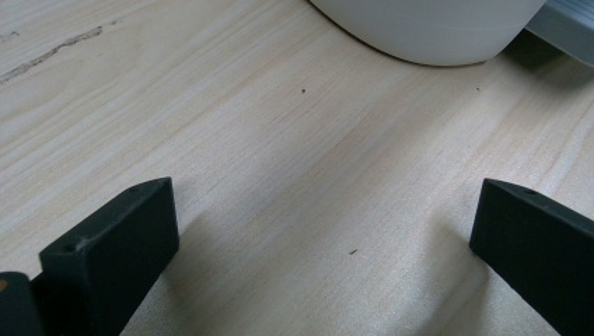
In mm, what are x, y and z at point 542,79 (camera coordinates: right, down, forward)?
(104, -38, 127)

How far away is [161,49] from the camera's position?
136 mm

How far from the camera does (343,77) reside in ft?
0.420

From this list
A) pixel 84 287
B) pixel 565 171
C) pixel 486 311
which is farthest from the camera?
pixel 565 171

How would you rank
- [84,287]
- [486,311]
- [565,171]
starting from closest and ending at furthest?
[84,287], [486,311], [565,171]

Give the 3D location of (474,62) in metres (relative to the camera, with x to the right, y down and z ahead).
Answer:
(0.073, -0.044, 0.125)

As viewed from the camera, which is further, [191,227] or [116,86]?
[116,86]

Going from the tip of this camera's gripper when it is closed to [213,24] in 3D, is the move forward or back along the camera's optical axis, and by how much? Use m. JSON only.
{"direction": "forward", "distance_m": 0.029}

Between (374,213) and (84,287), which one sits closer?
(84,287)

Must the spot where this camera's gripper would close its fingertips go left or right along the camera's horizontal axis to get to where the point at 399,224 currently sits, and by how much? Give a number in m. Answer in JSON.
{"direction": "right", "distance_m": 0.024}

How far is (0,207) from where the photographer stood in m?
0.103

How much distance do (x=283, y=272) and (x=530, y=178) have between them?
9.3 cm

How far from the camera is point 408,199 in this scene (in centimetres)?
10.4

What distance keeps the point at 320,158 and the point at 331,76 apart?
0.040 meters

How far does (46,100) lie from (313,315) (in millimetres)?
133

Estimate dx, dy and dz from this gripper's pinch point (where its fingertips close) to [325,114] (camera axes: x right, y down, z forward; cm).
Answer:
(0.2, -2.9, 0.6)

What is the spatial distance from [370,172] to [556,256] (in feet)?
0.185

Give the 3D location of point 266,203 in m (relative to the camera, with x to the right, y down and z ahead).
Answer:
(-0.010, 0.012, 0.103)

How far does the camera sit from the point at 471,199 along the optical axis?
104 mm

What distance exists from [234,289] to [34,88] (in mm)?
119

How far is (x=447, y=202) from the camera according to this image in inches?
4.07

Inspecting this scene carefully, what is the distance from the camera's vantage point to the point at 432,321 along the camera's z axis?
87 millimetres

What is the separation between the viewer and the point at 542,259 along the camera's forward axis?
0.065 metres

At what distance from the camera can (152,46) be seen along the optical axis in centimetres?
13.6

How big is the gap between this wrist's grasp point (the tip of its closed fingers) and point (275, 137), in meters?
0.026

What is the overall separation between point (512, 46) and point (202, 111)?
0.456ft
